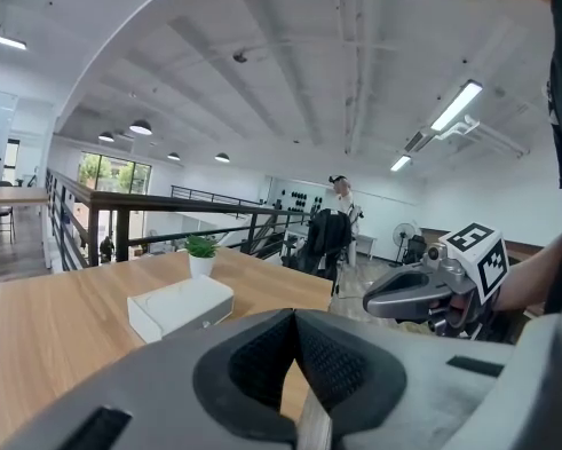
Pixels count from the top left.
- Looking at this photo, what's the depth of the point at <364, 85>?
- 2.22 m
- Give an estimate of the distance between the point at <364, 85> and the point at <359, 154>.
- 3.17 m
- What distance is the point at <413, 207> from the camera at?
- 4.74 m
